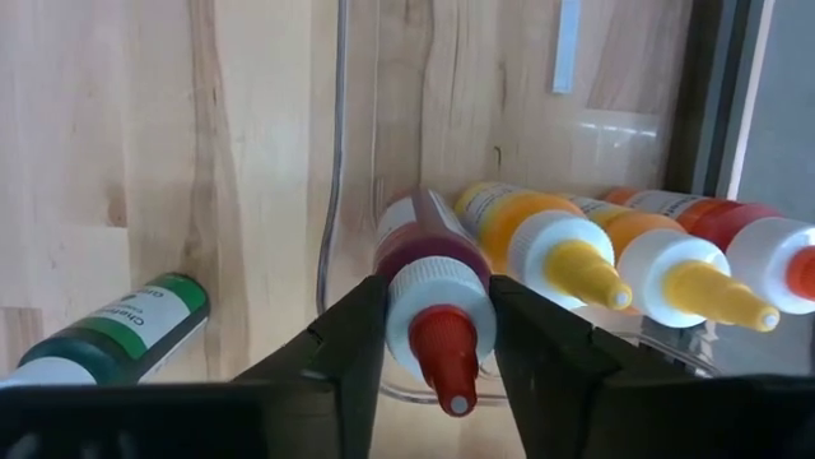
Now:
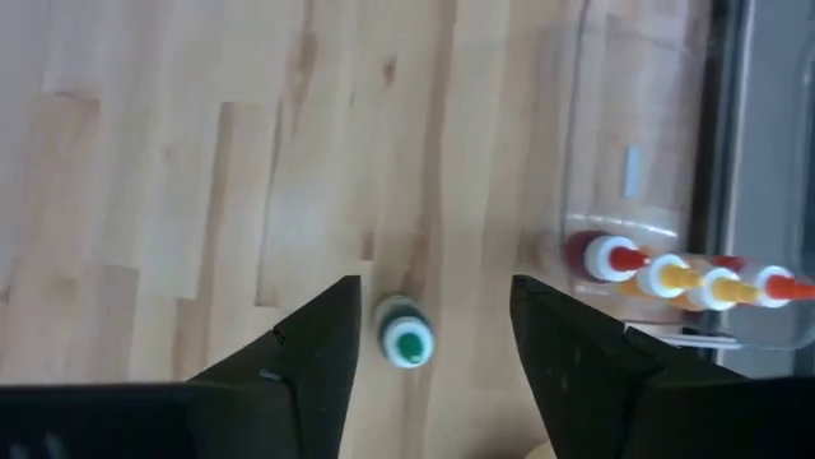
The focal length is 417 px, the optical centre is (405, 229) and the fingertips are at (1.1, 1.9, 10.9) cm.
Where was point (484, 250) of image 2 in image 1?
[310, 203]
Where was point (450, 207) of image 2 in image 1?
[244, 133]
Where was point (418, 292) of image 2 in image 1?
[208, 271]
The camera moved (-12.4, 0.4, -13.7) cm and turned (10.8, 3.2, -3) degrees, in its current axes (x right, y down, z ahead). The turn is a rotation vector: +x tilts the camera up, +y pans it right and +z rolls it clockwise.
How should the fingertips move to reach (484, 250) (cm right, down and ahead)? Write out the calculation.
Match in image 1: (310, 203)
Lens distortion: small
Without the rotation = (310, 203) rotated by (-10.8, -3.2, 3) degrees = (284, 276)
Shift in x = 284 - 484 = -200 px
Pixels from centre = 284 - 405 = -121 px
Depth = (focal length * move right - pixels from centre * move ahead) / shift = (417 * (-12.4) - (-121) * (-13.7)) / (-200) = (-5170.8 - 1657.7) / (-200) = -6828.5 / (-200) = 34.1 cm
Right of the camera = (x - centre x) * depth / focal length = (484 - 405) * 34.1 / 417 = 6.5 cm
Down from the camera = (y - centre y) * depth / focal length = (250 - 229) * 34.1 / 417 = 1.7 cm
Offset = (right, down, depth) - fingertips = (6.5, 1.7, 34.1) - (1.1, 1.9, 10.9) = (5.4, -0.2, 23.2) cm
Between the fingers? no
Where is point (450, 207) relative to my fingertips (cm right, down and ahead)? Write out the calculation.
Match in image 1: (244, 133)
Lens distortion: small
Without the rotation = (244, 133) rotated by (-10.8, -3.2, 3) degrees = (225, 203)
Shift in x = 225 - 450 = -225 px
Pixels from centre = 225 - 405 = -180 px
Depth = (focal length * move right - pixels from centre * move ahead) / shift = (417 * (-12.4) - (-180) * (-13.7)) / (-225) = (-5170.8 - 2466) / (-225) = -7636.8 / (-225) = 33.9 cm
Right of the camera = (x - centre x) * depth / focal length = (450 - 405) * 33.9 / 417 = 3.7 cm
Down from the camera = (y - centre y) * depth / focal length = (207 - 229) * 33.9 / 417 = -1.8 cm
Offset = (right, down, depth) - fingertips = (3.7, -1.8, 33.9) - (1.1, 1.9, 10.9) = (2.6, -3.7, 23.0) cm
Between the fingers? no
